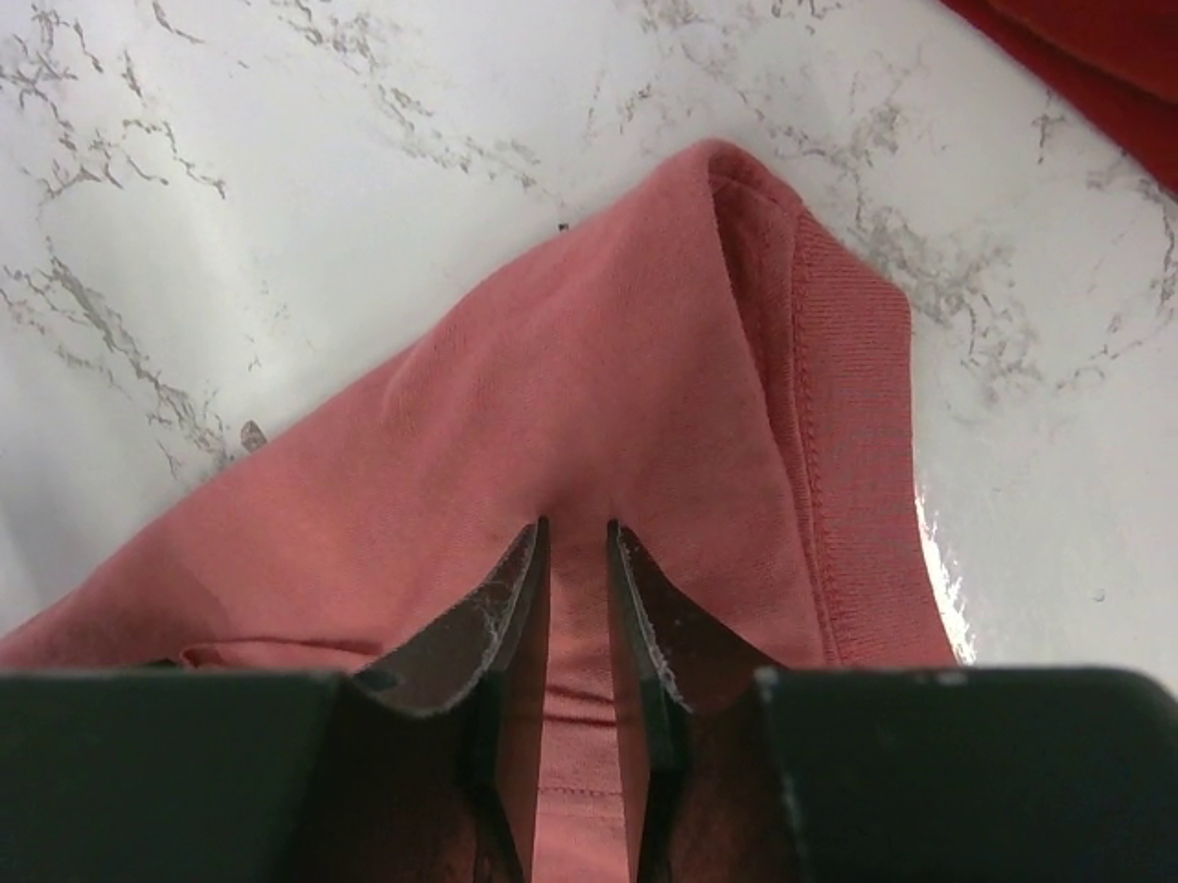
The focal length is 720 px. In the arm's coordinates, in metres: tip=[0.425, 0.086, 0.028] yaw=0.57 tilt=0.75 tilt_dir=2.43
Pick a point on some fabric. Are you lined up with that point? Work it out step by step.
Fabric: at (685, 368)
Going straight down, the gripper lands at: (578, 541)
Gap right in the picture ~ 0.022 m
Gap up in the picture ~ 0.036 m
Picture right, in the arm's axes = (cos(yaw), sin(yaw)) = (cos(0.57), sin(0.57)) = (0.842, 0.540)
Picture up, in the arm's axes = (-sin(yaw), cos(yaw)) = (-0.540, 0.842)
Move = gap right * picture right + gap up * picture up = 0.022 * (0.842, 0.540) + 0.036 * (-0.540, 0.842) = (-0.001, 0.042) m
New position = tip + move = (0.425, 0.086) + (-0.001, 0.042) = (0.424, 0.128) m
Length of the move = sqrt((-0.001)**2 + 0.042**2) = 0.042 m
Lined up (within 0.02 m)? 0.042 >= 0.02, so no
